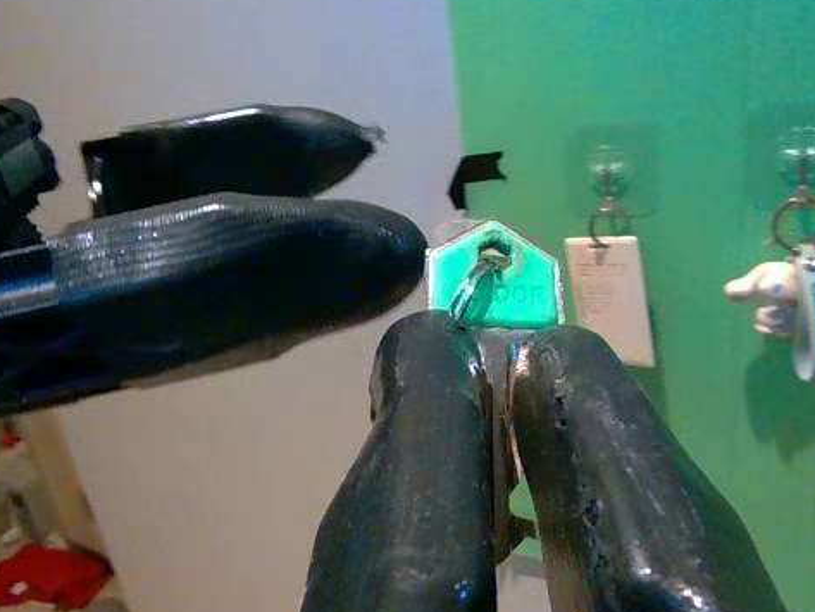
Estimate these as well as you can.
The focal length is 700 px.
Along the camera's depth axis, the green tag located at [488, 271] relative to the white tag located at [607, 274] is closer.
If the green board located at [672, 24] were picked up and set down at the green tag located at [488, 271], it would have traveled across the image to the left.
versus the green board located at [672, 24], the green tag located at [488, 271] in camera depth: closer
The answer for where the green tag located at [488, 271] is vertically in the image relative to the green board located at [672, 24] is down.
The answer for where the white tag located at [607, 274] is vertically in the image relative to the green board located at [672, 24] is down.
